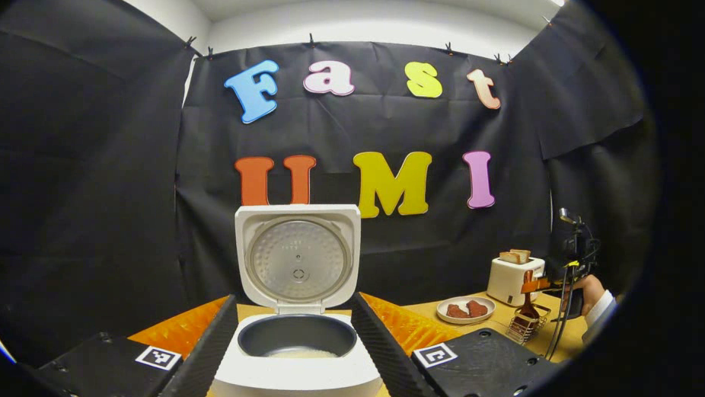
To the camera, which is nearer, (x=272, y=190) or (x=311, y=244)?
(x=311, y=244)

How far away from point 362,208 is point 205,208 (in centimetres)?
59.9

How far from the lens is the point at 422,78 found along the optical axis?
3.197ft

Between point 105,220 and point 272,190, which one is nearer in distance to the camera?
point 105,220

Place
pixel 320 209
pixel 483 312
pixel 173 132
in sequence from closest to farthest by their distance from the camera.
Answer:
pixel 320 209, pixel 483 312, pixel 173 132

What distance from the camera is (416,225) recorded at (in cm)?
94.3

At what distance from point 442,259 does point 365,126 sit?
68.7 centimetres

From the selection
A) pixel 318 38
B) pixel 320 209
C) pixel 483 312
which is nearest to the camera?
pixel 320 209

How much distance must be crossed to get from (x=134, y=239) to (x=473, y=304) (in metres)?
1.131

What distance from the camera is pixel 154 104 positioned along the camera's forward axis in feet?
2.072

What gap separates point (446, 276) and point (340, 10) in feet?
6.411

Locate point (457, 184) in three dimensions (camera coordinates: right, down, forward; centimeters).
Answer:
(45.1, -6.1, 96.5)

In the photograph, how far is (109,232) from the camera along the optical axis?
0.453 m

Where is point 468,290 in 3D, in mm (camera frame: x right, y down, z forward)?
(553, 466, 952)

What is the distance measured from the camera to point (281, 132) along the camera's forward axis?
2.940 feet

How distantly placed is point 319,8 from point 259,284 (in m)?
1.980

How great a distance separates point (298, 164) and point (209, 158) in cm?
36.3

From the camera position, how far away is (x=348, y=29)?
1.210 m

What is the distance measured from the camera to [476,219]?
3.169 feet

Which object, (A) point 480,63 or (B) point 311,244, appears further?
(A) point 480,63

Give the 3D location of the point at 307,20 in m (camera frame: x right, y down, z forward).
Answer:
(-0.224, -1.391, 1.240)

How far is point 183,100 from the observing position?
811 millimetres

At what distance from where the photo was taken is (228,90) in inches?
34.75
